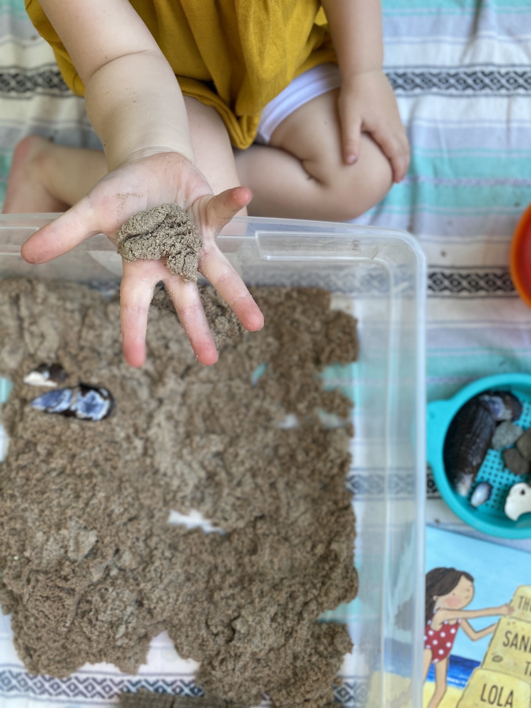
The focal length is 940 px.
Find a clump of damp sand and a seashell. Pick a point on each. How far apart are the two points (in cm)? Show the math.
Clump of damp sand: at (162, 239), depth ~ 44.2 cm
Seashell: at (475, 435), depth ~ 59.7 cm
Gap in the image plane ~ 21.1 cm
Depth gap = 59.7 - 44.2 = 15.5 cm
Total distance = sqrt(gap in the image plane**2 + depth gap**2) = sqrt(21.1**2 + 15.5**2) = 26.2 cm
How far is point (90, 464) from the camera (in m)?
0.57
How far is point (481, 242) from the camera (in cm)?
63.8
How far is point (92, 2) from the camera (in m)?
0.47
